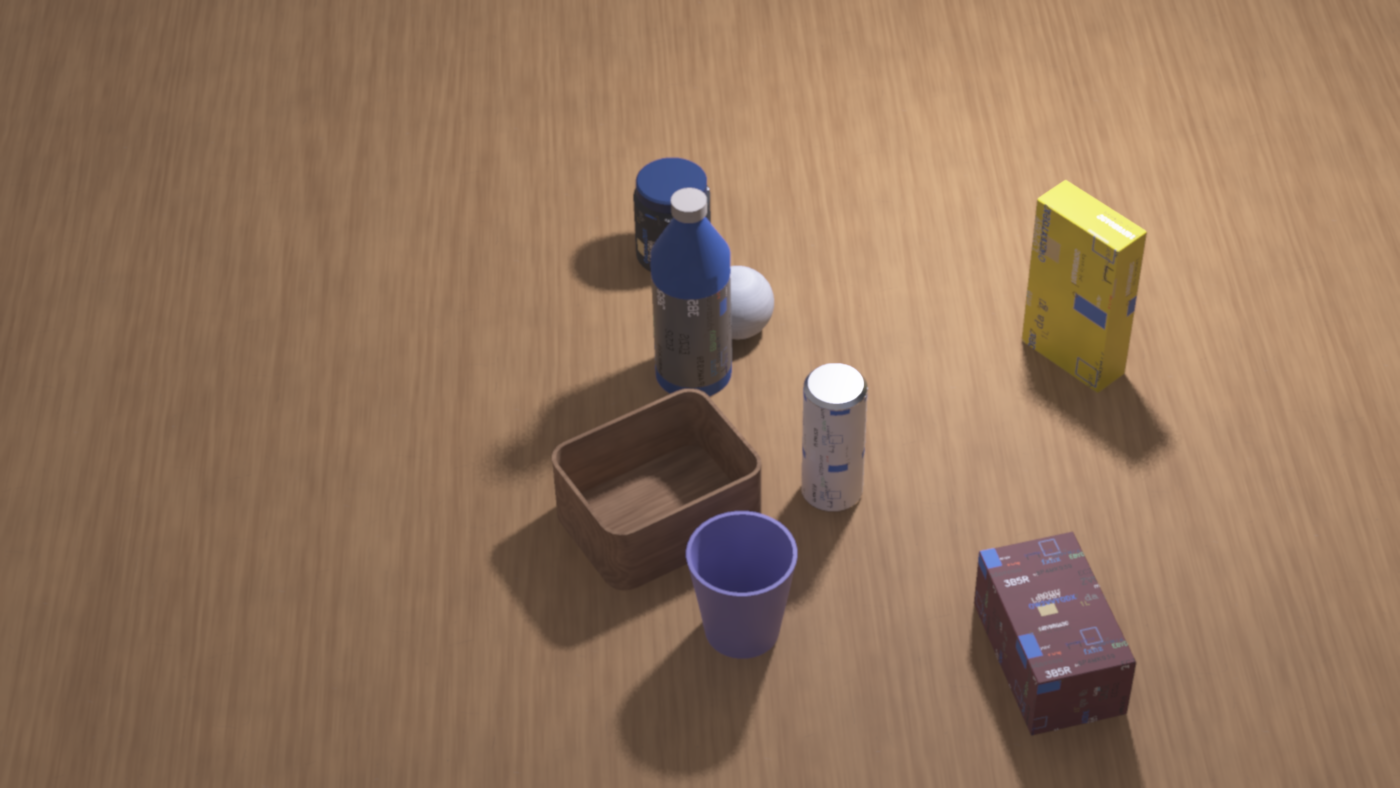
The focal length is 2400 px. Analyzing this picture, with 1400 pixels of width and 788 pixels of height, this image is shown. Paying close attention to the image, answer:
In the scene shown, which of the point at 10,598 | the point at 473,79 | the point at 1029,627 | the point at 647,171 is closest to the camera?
the point at 1029,627

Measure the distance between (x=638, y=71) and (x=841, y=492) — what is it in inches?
25.08

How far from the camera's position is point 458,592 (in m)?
1.997

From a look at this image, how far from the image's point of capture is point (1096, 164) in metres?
2.361

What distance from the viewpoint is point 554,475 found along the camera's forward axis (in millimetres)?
2011

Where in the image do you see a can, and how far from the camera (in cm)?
(833,437), 198.0 cm

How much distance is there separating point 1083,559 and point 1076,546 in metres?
0.014

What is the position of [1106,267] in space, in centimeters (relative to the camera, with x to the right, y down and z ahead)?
(34.6, -10.8, 204.3)

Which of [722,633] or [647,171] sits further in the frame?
[647,171]

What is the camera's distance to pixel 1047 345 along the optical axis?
85.23 inches

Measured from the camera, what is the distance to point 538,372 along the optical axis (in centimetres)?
217.5

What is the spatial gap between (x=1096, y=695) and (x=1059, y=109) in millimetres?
763

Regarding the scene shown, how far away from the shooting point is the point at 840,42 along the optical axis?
250.4 centimetres

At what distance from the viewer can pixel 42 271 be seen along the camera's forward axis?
7.481ft

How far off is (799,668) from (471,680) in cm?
26.5

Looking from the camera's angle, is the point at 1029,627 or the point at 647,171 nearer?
the point at 1029,627

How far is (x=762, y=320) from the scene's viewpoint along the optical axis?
2.168 metres

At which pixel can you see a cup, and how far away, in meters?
[742,567], 1.959 meters

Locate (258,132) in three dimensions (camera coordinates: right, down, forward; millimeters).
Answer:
(-445, -264, 2418)
